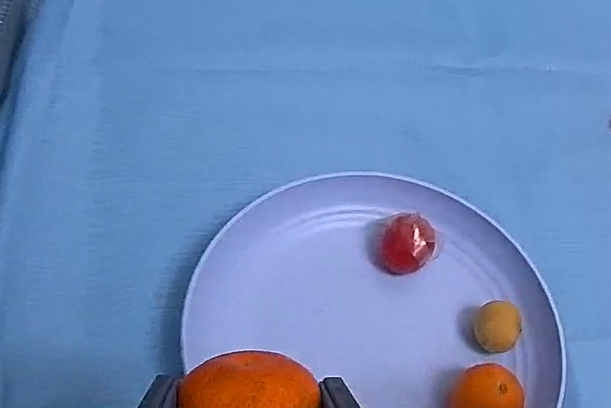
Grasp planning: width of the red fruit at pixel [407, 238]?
3.1 centimeters
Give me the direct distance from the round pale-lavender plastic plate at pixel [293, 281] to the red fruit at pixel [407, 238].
6.6 centimeters
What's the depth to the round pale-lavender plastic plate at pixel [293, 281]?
34.1 centimeters
